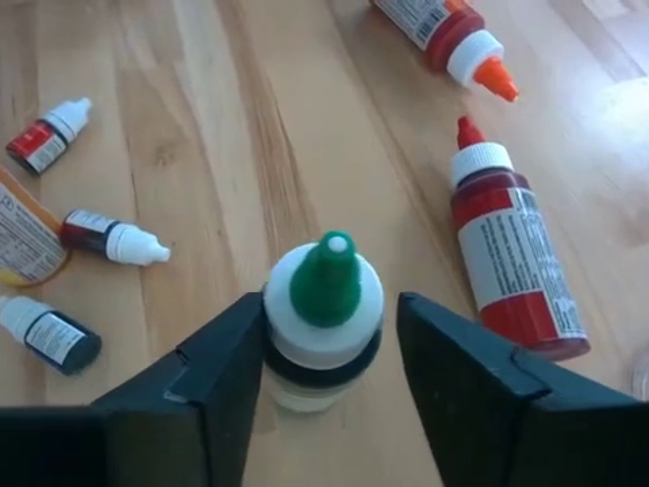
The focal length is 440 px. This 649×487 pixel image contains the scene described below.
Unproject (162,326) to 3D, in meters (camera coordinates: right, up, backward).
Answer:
(-0.070, -0.036, -0.187)

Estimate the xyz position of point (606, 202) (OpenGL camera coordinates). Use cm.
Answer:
(14.2, 2.1, -22.9)

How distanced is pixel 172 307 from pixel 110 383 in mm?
39

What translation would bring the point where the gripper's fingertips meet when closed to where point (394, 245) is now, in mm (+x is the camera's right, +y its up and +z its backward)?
(29, 18, -102)

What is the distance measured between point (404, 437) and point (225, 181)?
0.473 ft

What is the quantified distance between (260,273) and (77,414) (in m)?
0.168

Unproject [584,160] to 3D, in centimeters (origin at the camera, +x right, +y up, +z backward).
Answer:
(13.8, 4.4, -24.1)

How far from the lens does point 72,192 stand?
214mm

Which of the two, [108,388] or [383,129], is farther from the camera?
[383,129]

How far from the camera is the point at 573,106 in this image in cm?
25.8

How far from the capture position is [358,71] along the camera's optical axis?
0.863ft

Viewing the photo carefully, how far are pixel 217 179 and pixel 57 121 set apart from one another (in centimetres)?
8.7

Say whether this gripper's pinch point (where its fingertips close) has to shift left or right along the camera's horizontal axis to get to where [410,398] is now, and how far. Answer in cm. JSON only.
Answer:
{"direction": "right", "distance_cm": 3.1}

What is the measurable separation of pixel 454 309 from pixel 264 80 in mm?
166

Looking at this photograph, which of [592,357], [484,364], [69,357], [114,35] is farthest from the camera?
[114,35]

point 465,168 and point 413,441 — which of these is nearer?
point 413,441

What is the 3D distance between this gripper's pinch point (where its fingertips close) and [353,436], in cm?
8.6

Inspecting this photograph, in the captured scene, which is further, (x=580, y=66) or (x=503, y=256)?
(x=580, y=66)

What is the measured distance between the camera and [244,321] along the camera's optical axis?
0.087 m

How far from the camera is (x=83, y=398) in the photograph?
172 millimetres

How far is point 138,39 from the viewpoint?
0.266 meters

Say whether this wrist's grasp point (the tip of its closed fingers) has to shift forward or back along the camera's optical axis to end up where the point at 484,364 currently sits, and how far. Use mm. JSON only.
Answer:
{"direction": "back", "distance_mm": 39}

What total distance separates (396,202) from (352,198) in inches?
0.88

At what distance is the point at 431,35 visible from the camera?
248 mm

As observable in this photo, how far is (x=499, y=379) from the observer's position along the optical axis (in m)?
0.066

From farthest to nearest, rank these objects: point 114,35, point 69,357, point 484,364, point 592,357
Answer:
point 114,35
point 592,357
point 69,357
point 484,364

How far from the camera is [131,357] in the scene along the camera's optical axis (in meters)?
0.180
